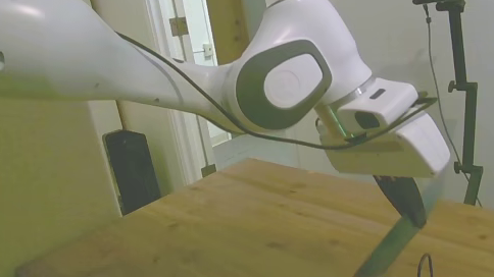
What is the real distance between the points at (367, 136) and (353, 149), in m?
0.047
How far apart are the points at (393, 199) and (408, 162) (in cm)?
10.4
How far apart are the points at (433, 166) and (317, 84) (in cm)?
15.6
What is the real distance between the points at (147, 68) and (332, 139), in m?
0.257
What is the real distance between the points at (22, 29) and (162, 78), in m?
0.171
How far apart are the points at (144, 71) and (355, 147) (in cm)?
27.9
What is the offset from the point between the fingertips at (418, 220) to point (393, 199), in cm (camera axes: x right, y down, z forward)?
-3.6, -3.1, -0.5
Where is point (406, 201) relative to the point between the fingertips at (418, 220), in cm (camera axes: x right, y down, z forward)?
-2.3, -3.3, -2.6
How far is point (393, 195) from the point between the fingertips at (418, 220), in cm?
5.4
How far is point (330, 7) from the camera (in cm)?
47.1
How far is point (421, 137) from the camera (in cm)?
43.9
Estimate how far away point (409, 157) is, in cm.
46.0
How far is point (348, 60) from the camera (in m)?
0.471
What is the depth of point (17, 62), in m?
0.323
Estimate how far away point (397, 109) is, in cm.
43.9
